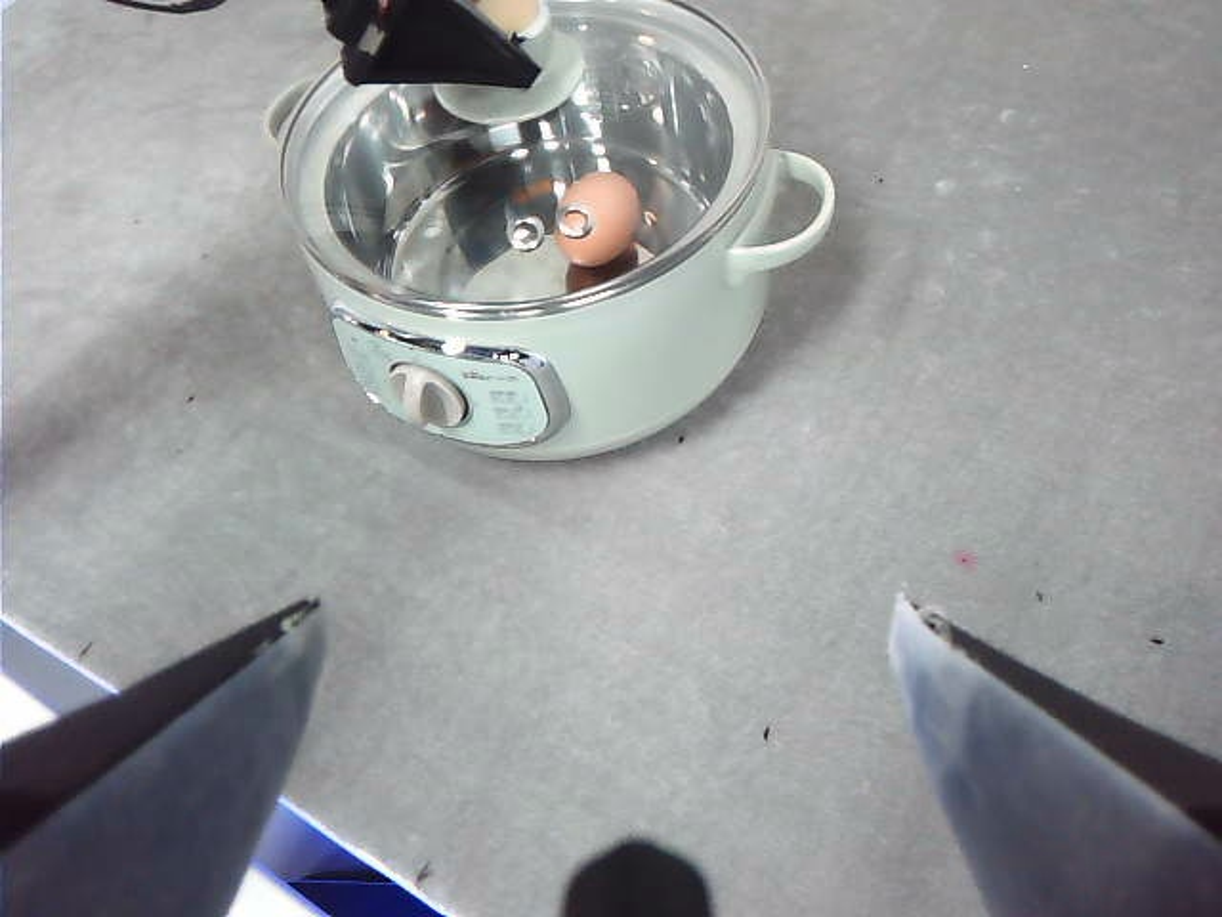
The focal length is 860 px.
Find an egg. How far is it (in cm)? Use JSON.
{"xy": [604, 216], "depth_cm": 43.1}
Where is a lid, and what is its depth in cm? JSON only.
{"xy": [438, 191], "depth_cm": 49.1}
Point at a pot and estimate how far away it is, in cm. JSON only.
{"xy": [573, 383], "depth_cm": 39.7}
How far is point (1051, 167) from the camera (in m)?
0.559
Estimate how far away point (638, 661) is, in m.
0.417
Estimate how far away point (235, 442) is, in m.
0.505
